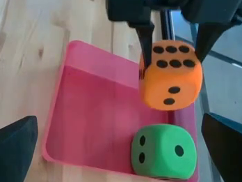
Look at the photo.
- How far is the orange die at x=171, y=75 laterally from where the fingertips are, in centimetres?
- My estimate is 7.9 centimetres to the right.
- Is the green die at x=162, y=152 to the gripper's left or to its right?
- The answer is right.
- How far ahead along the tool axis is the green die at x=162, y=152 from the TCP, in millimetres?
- 187 millimetres along the approach axis.
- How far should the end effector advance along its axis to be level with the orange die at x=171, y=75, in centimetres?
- Approx. 19.7 centimetres.
